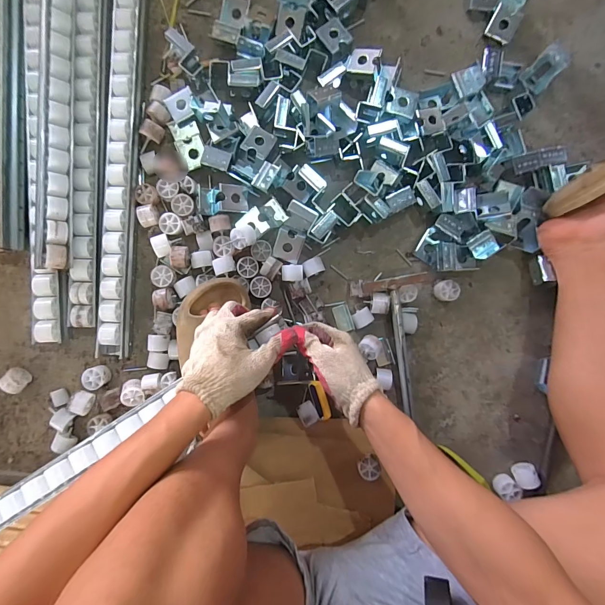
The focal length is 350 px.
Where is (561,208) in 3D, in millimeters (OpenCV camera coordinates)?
(388, -143, 530)

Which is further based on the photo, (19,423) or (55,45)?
(19,423)

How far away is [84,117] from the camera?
521 millimetres

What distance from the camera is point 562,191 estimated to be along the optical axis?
1.726 feet

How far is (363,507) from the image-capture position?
57.4 cm

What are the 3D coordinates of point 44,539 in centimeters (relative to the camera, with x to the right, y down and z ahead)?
(-19.9, 18.2, 27.3)

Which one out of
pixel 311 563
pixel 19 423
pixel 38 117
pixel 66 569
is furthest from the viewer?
pixel 19 423

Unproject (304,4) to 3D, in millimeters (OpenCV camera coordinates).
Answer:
(3, -494, 550)

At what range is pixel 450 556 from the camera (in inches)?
14.48

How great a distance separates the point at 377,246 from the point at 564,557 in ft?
1.509

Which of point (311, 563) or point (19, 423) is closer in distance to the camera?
point (311, 563)

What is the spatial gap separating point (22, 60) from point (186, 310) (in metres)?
0.491

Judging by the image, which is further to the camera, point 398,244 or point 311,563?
point 398,244

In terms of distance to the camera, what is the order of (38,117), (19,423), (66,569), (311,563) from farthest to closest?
(19,423), (38,117), (311,563), (66,569)

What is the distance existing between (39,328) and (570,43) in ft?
3.381

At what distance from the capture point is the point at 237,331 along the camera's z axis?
40.9 cm

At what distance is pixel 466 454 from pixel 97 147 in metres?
0.787

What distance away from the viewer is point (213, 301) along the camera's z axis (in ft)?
1.683

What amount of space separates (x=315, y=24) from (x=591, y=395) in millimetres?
691

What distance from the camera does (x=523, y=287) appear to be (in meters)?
0.609

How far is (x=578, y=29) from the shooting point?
2.055 feet

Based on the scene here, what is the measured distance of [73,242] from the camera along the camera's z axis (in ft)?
1.700

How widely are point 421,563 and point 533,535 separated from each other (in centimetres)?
17.6
